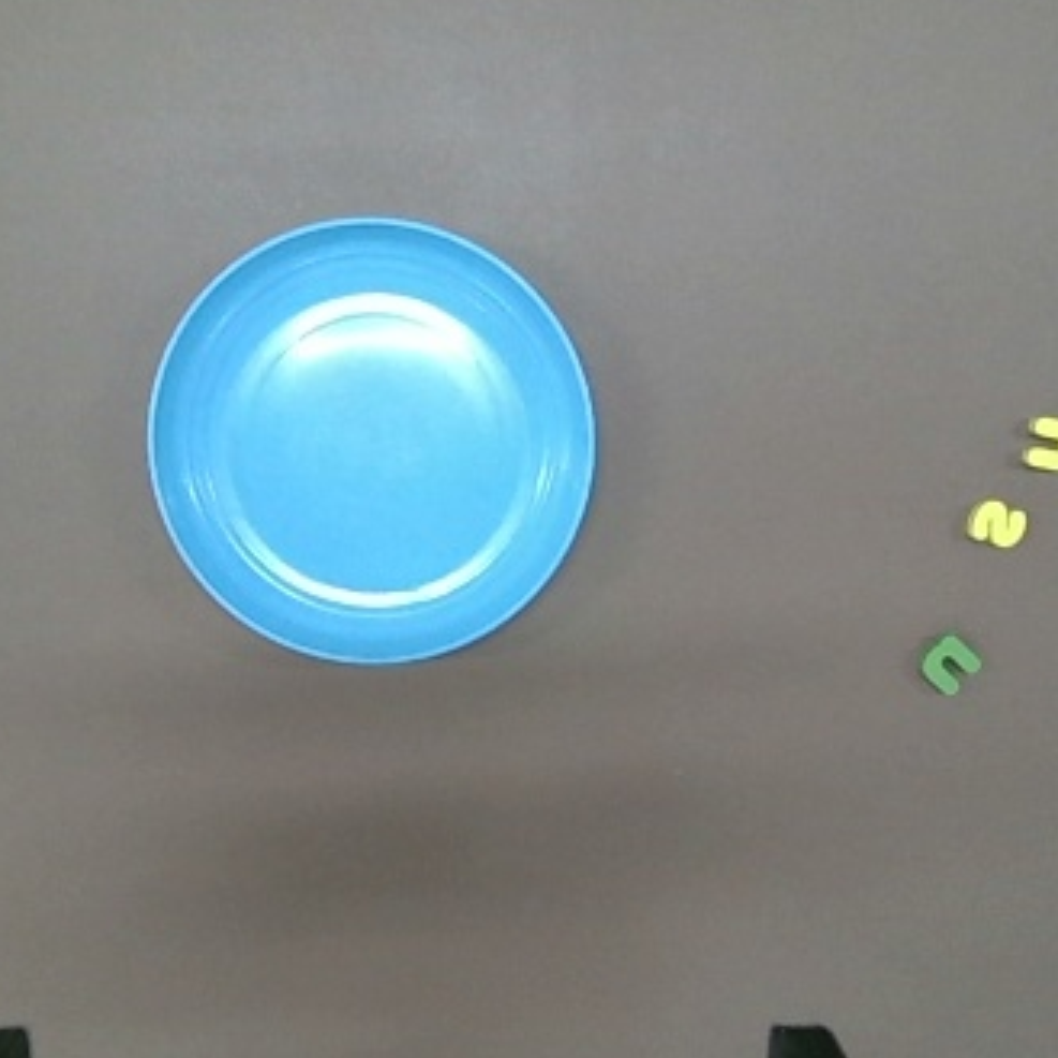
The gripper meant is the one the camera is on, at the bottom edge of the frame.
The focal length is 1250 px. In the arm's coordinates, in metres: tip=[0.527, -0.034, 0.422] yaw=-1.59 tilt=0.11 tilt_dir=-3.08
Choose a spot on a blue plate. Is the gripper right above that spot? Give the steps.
Blue plate: pixel (371, 442)
Where the gripper would land: (451, 541)
Gap right in the image: about -0.035 m
Gap up in the image: about 0.046 m
Image right, in the arm's axes = (cos(yaw), sin(yaw)) = (cos(-1.59), sin(-1.59)) = (-0.019, -1.000)
Image up, in the arm's axes = (-sin(yaw), cos(yaw)) = (1.000, -0.019)
Move = gap right * image right + gap up * image up = -0.035 * (-0.019, -1.000) + 0.046 * (1.000, -0.019) = (0.047, 0.034) m
Goal = tip + move = (0.527, -0.034) + (0.047, 0.034) = (0.574, 0.000) m
Distance to move = sqrt(0.047^2 + 0.034^2) = 0.058 m
Lined up (within 0.02 m)? 0.058 >= 0.02, so no
